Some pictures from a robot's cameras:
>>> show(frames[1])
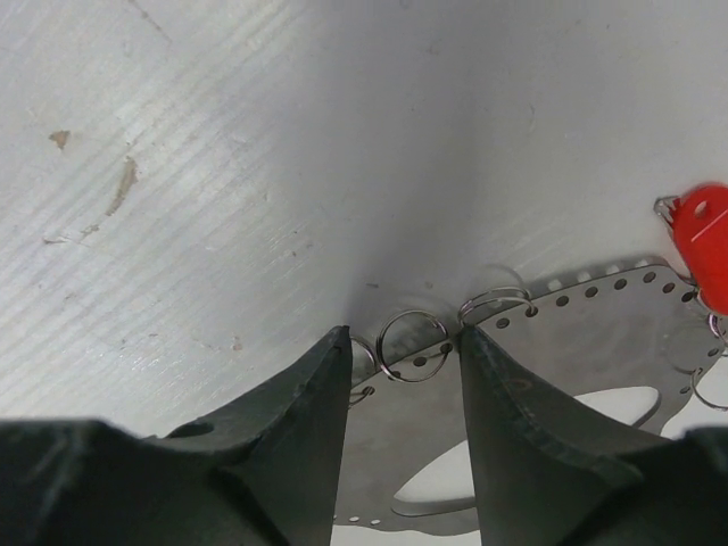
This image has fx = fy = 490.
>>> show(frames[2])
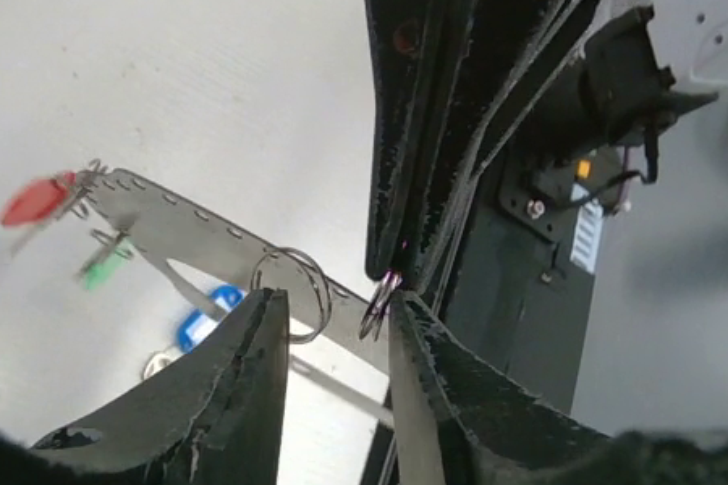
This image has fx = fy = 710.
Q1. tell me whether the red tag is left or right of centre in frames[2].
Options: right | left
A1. left

